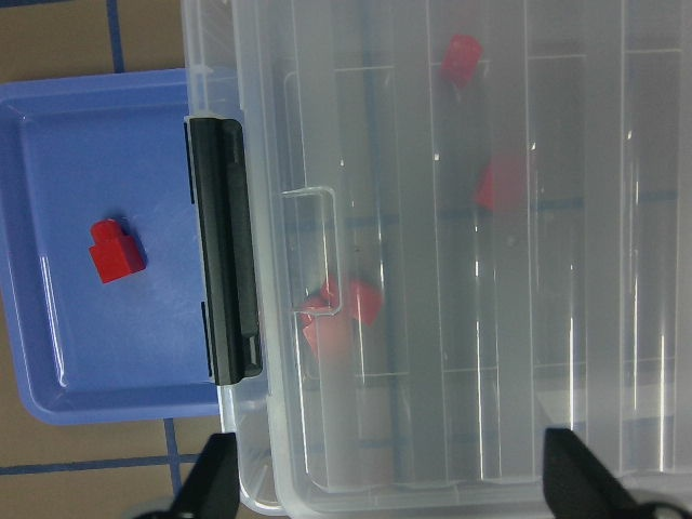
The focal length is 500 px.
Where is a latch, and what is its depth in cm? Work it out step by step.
Pixel: (222, 249)
Edge pixels: (212, 117), (235, 384)
Apparent span = sqrt((235 - 212)^2 + (384 - 117)^2) = 268 px
Real span ≈ 17.2 cm
Distance = focal length * real span / apparent span = 500 * 17.2 / 268 = 32.1 cm
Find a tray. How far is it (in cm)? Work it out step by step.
Pixel: (65, 358)
Edge pixels: (83, 77), (116, 421)
Apparent span = sqrt((116 - 83)^2 + (421 - 77)^2) = 346 px
Real span ≈ 33.4 cm
Distance = focal length * real span / apparent span = 500 * 33.4 / 346 = 48.3 cm
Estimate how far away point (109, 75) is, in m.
0.46
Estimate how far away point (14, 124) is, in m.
0.48
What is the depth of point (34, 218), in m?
0.50
